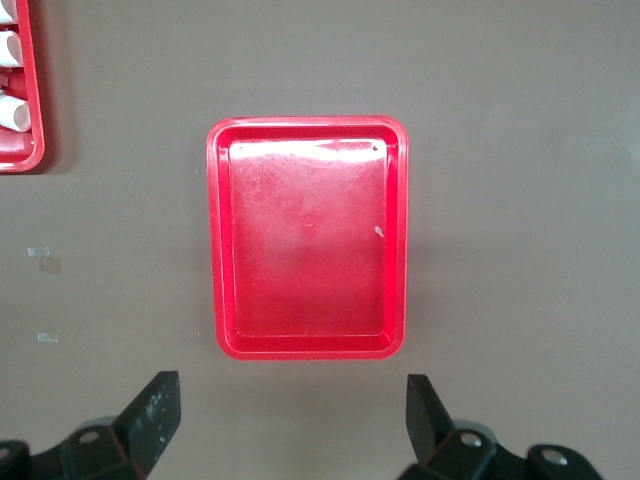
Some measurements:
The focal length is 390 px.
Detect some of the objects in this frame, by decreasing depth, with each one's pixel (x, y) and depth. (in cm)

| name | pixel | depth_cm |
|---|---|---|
| red plastic tray | [308, 215] | 54.7 |
| red plastic tray | [19, 152] | 52.4 |

